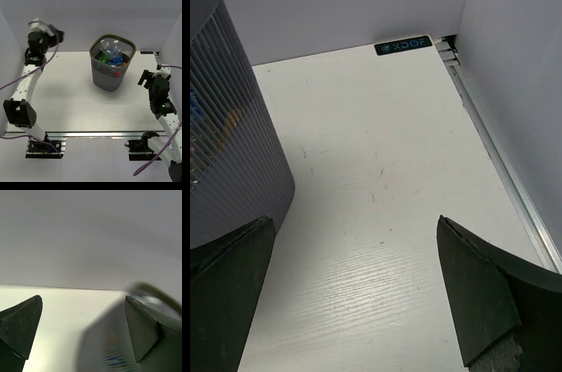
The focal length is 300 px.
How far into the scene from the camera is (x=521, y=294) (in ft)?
0.232

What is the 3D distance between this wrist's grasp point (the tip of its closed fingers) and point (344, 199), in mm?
292

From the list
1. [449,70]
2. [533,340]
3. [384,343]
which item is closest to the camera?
[533,340]

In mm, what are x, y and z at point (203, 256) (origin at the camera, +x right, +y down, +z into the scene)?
(-52, 22, 90)

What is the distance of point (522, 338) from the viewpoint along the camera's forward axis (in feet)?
0.228

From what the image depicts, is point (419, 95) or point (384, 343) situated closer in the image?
point (384, 343)

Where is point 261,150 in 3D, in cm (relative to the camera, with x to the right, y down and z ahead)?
(-12.0, -3.8, 31.5)

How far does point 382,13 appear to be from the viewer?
21.76 inches

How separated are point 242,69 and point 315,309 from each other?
0.912 feet

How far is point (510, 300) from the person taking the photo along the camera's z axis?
7.6 centimetres

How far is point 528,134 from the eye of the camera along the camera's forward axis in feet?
1.517

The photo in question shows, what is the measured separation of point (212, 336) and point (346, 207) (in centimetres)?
34.4

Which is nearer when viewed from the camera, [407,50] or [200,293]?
[200,293]

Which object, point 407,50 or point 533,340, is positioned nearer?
point 533,340

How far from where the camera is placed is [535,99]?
17.03 inches

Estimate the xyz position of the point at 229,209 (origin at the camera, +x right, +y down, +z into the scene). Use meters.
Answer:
(-0.140, 0.023, 0.284)

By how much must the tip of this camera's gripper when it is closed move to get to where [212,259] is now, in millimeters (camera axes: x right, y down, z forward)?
(-39, 3, -60)

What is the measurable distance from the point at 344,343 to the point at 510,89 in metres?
0.441

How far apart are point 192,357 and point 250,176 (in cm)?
24.7

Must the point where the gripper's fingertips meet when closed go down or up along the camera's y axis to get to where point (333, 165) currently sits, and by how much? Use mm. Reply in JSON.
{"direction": "up", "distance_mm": 50}

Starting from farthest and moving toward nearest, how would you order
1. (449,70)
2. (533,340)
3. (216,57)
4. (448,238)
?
1. (449,70)
2. (216,57)
3. (448,238)
4. (533,340)

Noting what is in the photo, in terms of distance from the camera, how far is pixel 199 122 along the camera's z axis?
216 mm

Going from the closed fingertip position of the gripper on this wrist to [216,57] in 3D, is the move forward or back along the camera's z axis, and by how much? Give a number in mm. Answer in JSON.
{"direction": "forward", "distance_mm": 66}

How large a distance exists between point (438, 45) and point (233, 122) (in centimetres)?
49.5

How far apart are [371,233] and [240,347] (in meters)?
0.308

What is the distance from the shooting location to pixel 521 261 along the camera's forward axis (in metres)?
0.093

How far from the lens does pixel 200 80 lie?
206 millimetres
